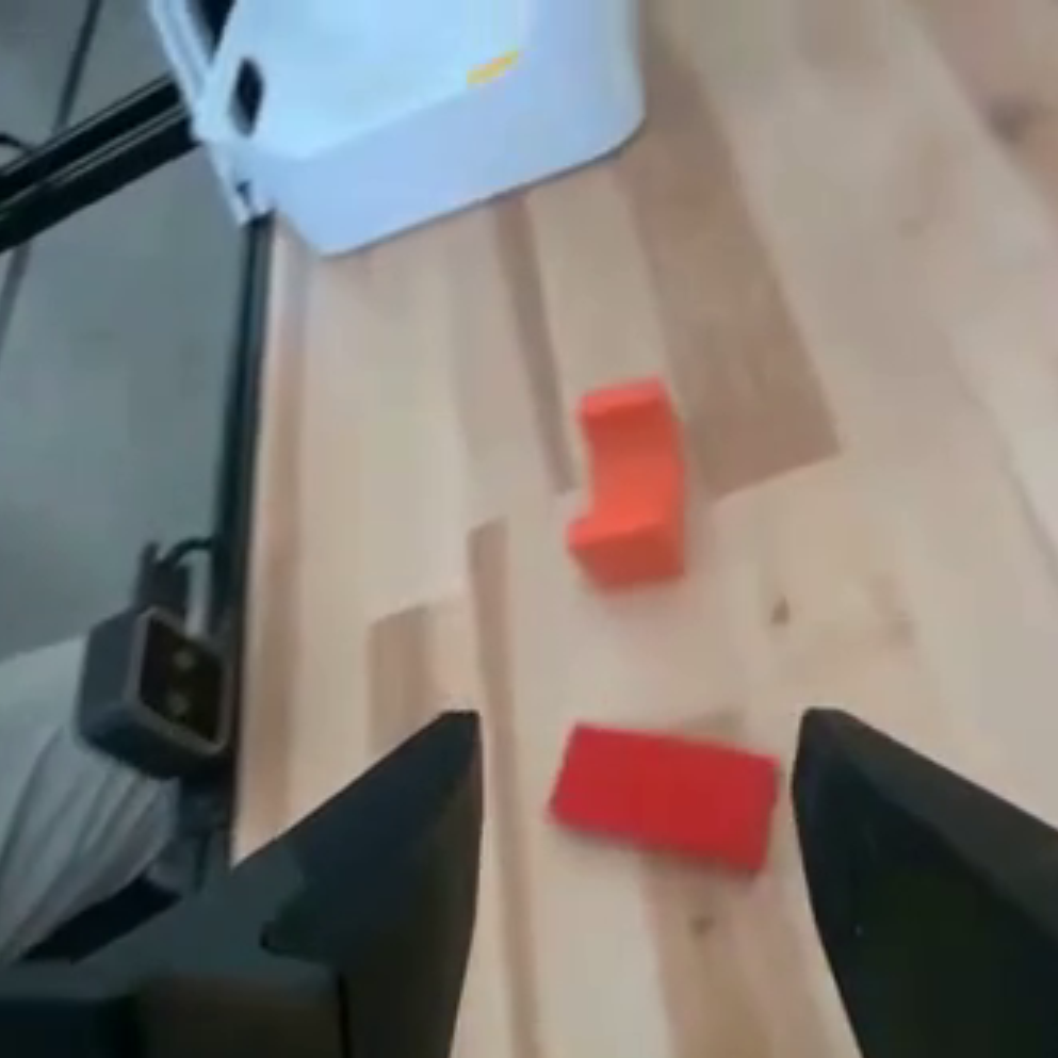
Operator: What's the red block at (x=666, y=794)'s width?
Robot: 3.2 cm
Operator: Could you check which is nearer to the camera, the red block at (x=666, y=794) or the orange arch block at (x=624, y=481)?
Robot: the red block
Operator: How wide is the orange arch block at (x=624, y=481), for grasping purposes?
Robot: 3.3 cm
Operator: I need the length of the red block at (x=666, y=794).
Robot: 6.2 cm
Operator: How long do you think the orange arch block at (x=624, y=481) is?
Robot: 6.9 cm
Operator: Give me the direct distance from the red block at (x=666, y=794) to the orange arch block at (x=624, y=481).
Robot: 11.3 cm
